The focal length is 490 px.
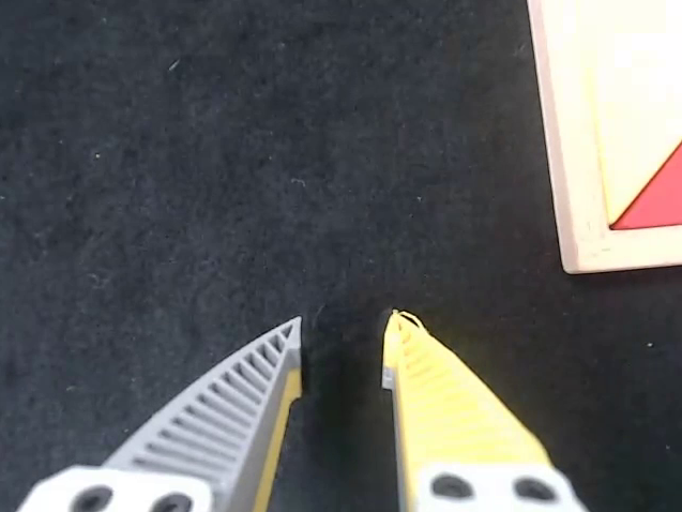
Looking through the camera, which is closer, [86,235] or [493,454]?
[493,454]

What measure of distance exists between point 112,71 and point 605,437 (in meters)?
0.170

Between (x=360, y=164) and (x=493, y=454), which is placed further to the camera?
(x=360, y=164)

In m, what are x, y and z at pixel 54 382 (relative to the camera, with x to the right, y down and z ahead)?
(-0.079, 0.035, 0.133)

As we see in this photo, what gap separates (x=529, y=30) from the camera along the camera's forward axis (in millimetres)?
141

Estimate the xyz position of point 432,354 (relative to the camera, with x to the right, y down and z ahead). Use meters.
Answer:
(0.021, 0.023, 0.113)

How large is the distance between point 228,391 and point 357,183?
0.067 m

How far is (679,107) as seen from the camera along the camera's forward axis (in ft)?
0.454

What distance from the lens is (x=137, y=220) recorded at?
0.136 m

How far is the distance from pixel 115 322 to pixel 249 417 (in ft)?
0.206

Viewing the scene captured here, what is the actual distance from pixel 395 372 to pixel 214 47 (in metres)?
0.104

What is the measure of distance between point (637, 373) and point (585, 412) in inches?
0.71

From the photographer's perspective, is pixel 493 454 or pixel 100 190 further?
pixel 100 190

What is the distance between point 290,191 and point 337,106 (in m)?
0.028

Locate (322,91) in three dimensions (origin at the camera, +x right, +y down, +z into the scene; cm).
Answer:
(-0.5, -4.7, 13.9)

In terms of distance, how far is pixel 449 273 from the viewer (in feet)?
0.441

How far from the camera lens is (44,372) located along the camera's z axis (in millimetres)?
133

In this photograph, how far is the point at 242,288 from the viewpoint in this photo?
0.442 feet

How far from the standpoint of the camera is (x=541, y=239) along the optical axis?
13.5 centimetres

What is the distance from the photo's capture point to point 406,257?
0.443 ft

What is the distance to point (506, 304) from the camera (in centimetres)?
13.4
